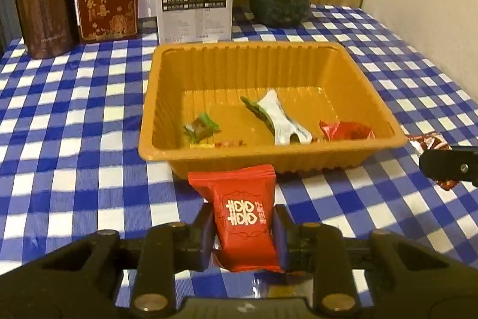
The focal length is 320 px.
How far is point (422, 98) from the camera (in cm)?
49.2
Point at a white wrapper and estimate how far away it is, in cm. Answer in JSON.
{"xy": [282, 122], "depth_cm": 38.1}
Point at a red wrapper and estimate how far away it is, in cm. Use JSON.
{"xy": [346, 131], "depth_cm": 35.0}
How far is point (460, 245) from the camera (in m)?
0.28
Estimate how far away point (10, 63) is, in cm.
47.3
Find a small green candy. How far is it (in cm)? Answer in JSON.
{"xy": [204, 126], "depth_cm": 38.1}
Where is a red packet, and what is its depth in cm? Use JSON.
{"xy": [243, 213], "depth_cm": 14.1}
